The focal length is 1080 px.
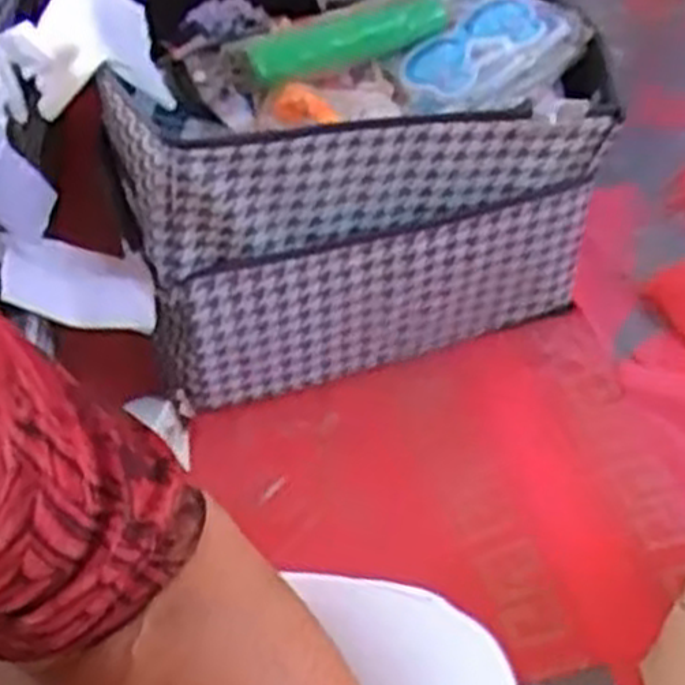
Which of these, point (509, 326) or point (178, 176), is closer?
point (178, 176)

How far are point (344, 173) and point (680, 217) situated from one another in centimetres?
52.2

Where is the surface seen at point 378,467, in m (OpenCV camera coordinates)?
(0.034, 0.120, 1.027)

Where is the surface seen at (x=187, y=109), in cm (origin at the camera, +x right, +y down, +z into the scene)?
(-13.5, -20.0, 96.0)

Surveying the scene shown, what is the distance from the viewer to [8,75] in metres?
0.826

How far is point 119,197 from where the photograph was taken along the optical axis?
0.993m

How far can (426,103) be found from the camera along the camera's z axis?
966 mm

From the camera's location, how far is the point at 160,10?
1.040 meters

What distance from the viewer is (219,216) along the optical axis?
876 millimetres

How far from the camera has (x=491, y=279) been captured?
1047mm

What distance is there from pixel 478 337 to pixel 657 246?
27.1cm

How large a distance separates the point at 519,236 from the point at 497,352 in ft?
0.423

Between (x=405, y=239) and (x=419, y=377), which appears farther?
(x=419, y=377)

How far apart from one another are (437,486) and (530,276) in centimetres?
22.9

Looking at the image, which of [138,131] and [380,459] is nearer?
[138,131]

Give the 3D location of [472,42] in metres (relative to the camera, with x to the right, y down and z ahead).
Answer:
(0.116, -0.267, 1.008)

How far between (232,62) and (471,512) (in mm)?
447

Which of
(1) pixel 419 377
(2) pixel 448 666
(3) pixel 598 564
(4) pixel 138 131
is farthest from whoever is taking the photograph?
(1) pixel 419 377

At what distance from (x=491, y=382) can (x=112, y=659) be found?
2.616 ft

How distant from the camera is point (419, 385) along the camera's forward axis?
3.514ft

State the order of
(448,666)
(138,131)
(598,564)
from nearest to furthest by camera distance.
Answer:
(448,666), (138,131), (598,564)

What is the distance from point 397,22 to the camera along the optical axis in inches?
39.51

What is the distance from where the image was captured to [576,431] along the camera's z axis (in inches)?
41.03
